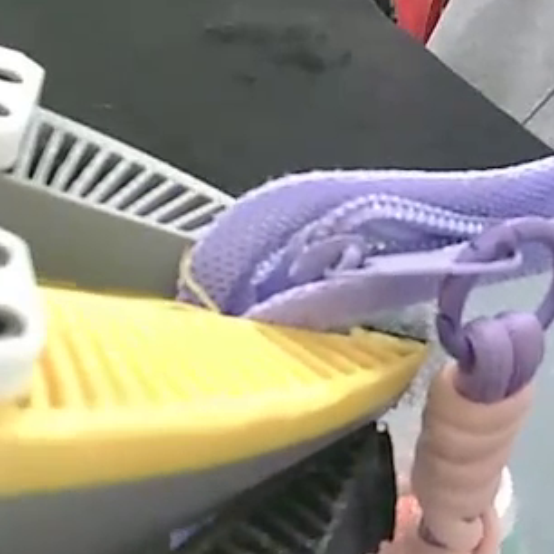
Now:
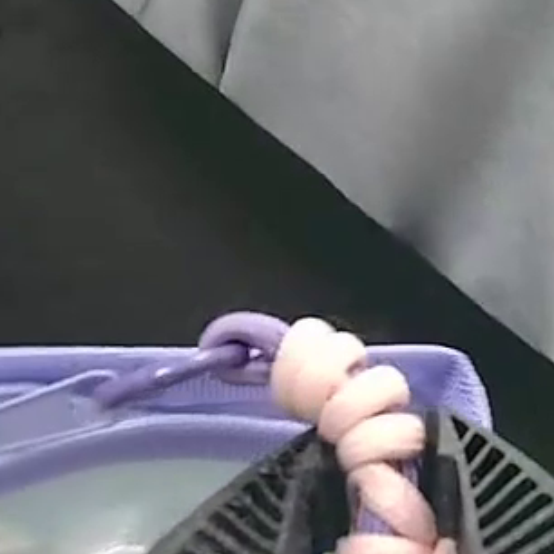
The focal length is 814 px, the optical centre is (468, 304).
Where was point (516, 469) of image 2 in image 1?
on the gripper
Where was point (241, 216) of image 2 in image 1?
out of view
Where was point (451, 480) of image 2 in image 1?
on the gripper
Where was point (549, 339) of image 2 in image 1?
out of view
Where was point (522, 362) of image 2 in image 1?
out of view
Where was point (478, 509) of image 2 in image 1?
on the gripper
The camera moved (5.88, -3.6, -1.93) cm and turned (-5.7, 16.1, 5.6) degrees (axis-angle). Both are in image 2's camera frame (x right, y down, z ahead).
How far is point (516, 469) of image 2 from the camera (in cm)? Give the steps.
Same point in image 1: it moves with the camera, so can't triangulate
Depth ≈ 11.6 cm
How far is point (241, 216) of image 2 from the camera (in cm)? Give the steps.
Same point in image 1: out of view, so can't triangulate
Depth ≈ 47.9 cm
